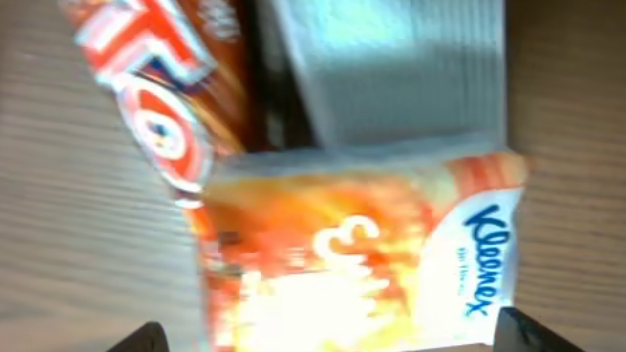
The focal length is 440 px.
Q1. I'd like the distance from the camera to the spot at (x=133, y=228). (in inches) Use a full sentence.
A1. From the viewpoint of this photo, the spot at (x=133, y=228) is 6.4 in away.

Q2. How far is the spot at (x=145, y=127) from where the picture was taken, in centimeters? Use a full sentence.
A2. The estimated depth of the spot at (x=145, y=127) from the camera is 11.7 cm.

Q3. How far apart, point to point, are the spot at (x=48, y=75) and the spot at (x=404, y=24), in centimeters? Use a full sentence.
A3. In the real scene, the spot at (x=48, y=75) and the spot at (x=404, y=24) are separated by 10.9 cm, point to point.

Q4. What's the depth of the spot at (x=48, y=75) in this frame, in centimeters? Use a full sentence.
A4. The z-distance from the camera to the spot at (x=48, y=75) is 13.7 cm.

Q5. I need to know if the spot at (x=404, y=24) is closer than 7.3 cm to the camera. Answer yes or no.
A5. No.

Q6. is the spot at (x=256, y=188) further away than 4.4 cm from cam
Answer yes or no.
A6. Yes.

